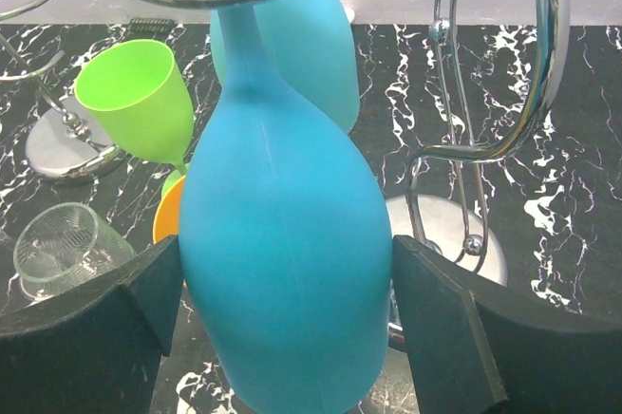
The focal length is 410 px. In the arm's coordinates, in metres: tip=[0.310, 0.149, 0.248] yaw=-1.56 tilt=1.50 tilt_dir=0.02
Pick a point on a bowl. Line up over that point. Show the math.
Bowl: at (286, 243)
Where the gripper would land: (273, 239)
Gap right in the picture ≈ 0.011 m
Gap up in the picture ≈ -0.020 m
Picture right, in the arm's axes = (cos(yaw), sin(yaw)) = (cos(-1.56), sin(-1.56)) = (0.011, -1.000)
Picture up, in the arm's axes = (-sin(yaw), cos(yaw)) = (1.000, 0.011)
Move = gap right × picture right + gap up × picture up = 0.011 × (0.011, -1.000) + (-0.020) × (1.000, 0.011) = (-0.020, -0.011) m
Target = tip + move = (0.310, 0.149) + (-0.020, -0.011) = (0.290, 0.138) m
Length of the move = √((-0.020)² + (-0.011)²) = 0.023 m
Lined up before the move (within 0.02 m)? 0.023 ≥ 0.02, so no
